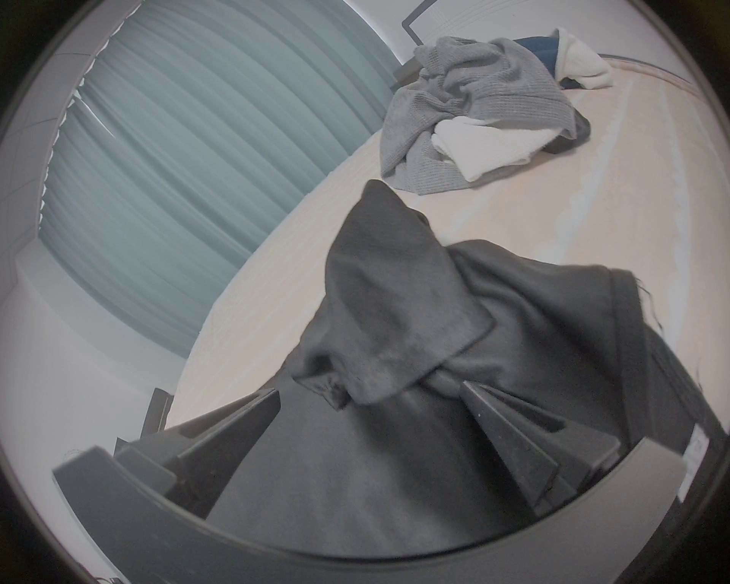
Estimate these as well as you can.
1. Which is farther out, the spot at (486, 264) or the spot at (257, 136)?
(a) the spot at (486, 264)
(b) the spot at (257, 136)
b
2. What margin of depth does the spot at (388, 148) have over the spot at (411, 249)?
(a) 7.7 in
(b) 4.7 in
(c) 2.9 in
b
3. Is the spot at (241, 264) less than 40 in away from where the picture was taken?
(a) No
(b) Yes
a
